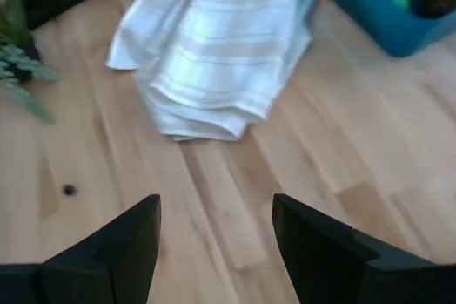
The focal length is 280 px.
Say right or left: where are the gripper jaws relative to the box located at <397, 25> in the photo? -> left
In this image, would the blurred berry located at <70, 189> be right or left of the box located at <397, 25>? -> left
Toward the box located at <397, 25>, does the blurred berry located at <70, 189> need to move up or down in the image? -> up
Would going 40cm forward leave the gripper's fingertips short of the box located at <397, 25>? (Y/N) -> N
